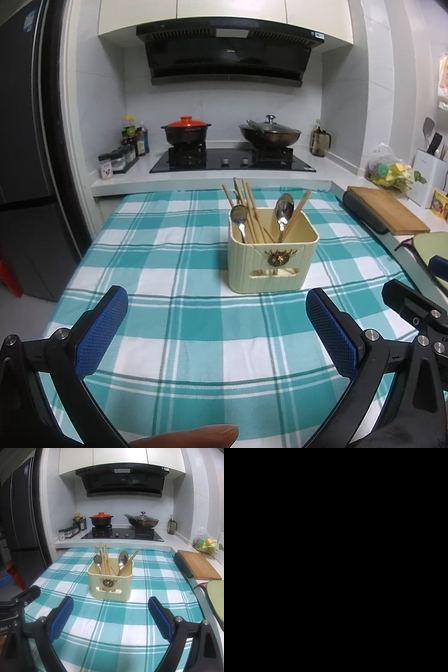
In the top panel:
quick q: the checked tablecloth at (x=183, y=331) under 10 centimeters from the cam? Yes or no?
no
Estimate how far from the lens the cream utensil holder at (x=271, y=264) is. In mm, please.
It's about 360 millimeters away.
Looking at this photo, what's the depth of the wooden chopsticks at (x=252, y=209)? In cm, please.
About 43.1 centimeters from the camera.
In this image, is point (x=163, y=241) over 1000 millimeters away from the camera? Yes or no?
no
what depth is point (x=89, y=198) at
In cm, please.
It's about 75.4 centimeters away.
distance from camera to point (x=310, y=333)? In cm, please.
Close to 31.9 centimeters.
